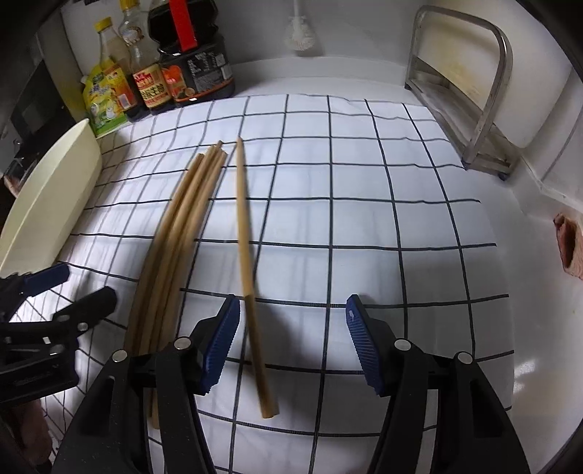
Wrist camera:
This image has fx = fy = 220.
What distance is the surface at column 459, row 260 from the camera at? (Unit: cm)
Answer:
12
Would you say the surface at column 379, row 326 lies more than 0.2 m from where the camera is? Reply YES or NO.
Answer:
NO
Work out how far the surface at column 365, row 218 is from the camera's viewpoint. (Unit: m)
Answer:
0.15
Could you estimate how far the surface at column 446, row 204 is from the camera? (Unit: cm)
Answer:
14
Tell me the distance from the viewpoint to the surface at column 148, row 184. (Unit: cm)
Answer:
19
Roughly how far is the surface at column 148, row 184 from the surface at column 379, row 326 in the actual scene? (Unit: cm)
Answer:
24
